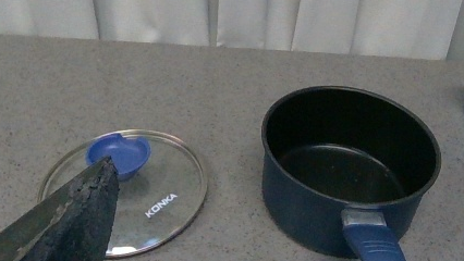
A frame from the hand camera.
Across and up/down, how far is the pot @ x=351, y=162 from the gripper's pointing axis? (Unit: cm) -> 10.1 cm to the right, 25.6 cm down
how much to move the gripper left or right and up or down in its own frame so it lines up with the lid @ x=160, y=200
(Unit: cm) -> 10.8 cm to the left, 25.3 cm down
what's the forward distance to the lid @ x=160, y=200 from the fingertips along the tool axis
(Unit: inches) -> about 10.0 in
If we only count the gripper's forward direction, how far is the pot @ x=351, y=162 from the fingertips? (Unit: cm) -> about 31.8 cm
